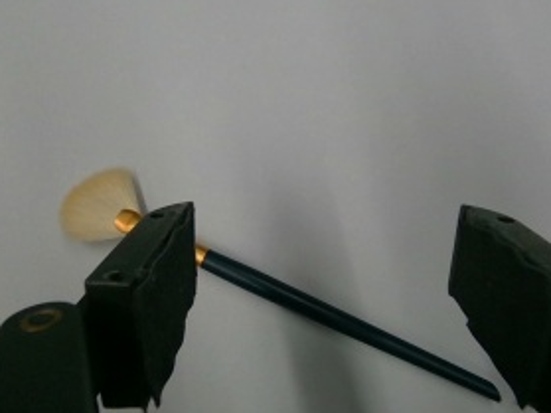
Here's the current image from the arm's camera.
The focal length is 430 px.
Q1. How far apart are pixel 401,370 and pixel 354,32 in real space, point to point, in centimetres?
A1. I get 13.0 centimetres.

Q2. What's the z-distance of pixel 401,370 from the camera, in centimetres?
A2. About 14.6 centimetres.

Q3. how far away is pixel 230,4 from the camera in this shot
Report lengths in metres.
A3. I'd estimate 0.179 metres.

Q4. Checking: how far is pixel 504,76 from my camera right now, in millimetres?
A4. 168 millimetres or so.

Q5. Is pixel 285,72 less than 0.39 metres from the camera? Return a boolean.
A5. true

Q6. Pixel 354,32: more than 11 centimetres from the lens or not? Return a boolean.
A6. true

